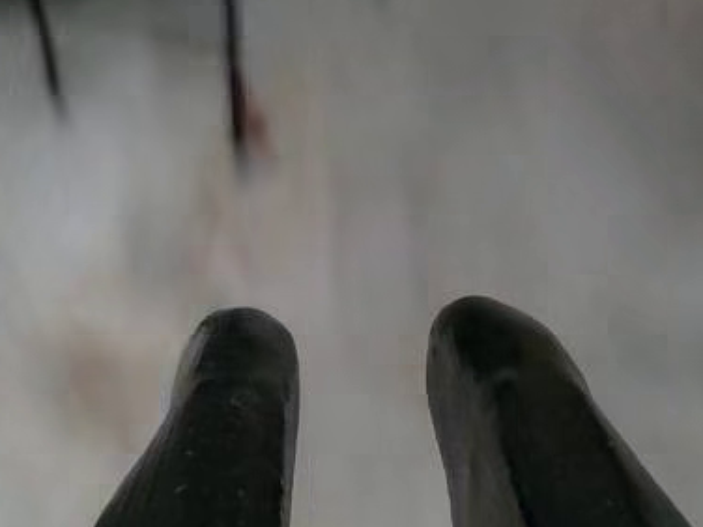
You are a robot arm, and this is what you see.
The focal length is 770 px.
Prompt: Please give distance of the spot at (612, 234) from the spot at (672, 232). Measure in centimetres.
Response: 6.2 centimetres

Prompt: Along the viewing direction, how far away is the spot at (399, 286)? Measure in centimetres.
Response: 86.2 centimetres

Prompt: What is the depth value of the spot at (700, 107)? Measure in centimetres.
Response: 89.6 centimetres

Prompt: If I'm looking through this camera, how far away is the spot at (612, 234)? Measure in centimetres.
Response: 84.7 centimetres

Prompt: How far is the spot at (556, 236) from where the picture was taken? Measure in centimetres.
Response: 85.6 centimetres

